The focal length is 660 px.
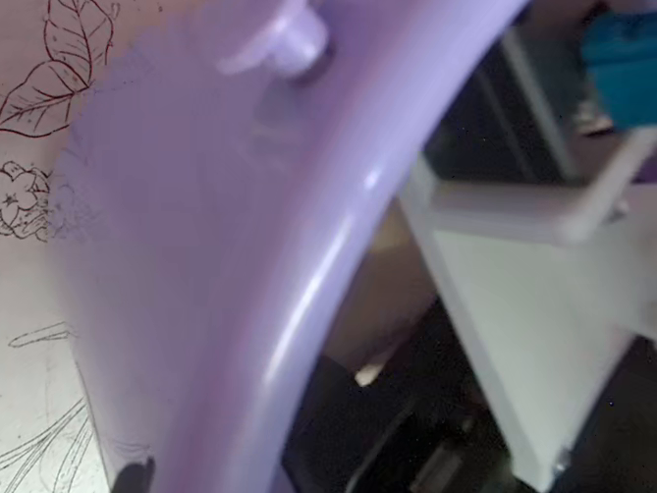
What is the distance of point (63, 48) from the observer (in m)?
0.243

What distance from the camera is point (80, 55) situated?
0.810 ft

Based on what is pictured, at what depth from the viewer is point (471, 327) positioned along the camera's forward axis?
0.125 meters

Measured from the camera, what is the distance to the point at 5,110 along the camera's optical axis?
0.232m

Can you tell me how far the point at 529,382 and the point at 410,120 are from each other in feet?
0.270

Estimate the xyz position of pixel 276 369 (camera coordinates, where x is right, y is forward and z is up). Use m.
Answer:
(-0.005, 0.063, -0.010)

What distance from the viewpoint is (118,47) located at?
25.5 cm

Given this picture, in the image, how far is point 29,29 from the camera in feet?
0.773

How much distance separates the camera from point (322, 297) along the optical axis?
63 mm

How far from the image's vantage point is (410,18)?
6.3 cm

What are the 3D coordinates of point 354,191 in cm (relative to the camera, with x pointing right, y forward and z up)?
(0.2, 6.2, 0.5)

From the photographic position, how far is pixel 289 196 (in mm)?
62

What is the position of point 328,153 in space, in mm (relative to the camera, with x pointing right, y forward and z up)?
(0, 62, 8)
